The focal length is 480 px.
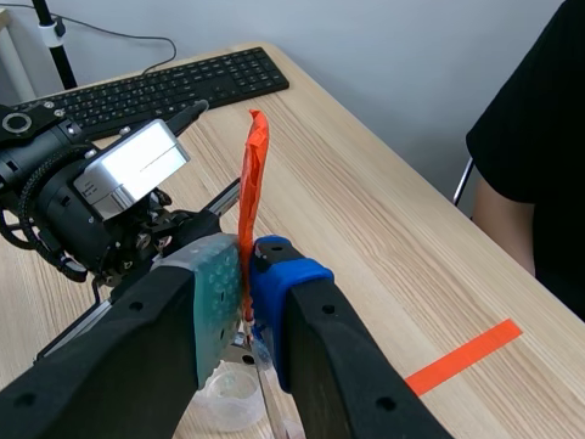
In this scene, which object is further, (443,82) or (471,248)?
(443,82)

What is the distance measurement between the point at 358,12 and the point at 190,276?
31.86 inches

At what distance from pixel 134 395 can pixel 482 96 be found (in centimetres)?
90.3

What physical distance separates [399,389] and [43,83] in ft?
3.973

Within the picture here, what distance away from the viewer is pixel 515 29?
2.537ft

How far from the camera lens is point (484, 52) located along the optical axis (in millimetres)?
810

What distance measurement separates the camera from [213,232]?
0.915ft

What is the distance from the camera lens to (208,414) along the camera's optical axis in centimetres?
41.7

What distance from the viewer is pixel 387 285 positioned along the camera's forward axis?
0.518 meters

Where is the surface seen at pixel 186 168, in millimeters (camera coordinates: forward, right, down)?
(649, -143, -69)

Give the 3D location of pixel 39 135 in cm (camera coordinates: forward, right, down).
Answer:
(29.4, -15.6, -5.2)

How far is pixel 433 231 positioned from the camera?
22.55 inches

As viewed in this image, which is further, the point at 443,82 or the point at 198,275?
the point at 443,82

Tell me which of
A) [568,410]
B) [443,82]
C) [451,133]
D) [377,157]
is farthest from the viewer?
[451,133]

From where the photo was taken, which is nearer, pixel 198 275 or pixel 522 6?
pixel 198 275

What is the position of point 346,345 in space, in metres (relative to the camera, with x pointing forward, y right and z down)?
(0.078, 0.009, 0.021)

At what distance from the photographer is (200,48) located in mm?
931

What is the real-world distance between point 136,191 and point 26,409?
0.158 m

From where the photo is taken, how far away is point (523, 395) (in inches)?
16.95

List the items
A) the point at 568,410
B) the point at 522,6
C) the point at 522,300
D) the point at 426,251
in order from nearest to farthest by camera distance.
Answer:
the point at 568,410 < the point at 522,300 < the point at 426,251 < the point at 522,6

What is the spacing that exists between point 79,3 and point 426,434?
1049 mm

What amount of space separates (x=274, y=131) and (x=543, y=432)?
1.641 ft

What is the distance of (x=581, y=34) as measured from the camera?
48.3 centimetres
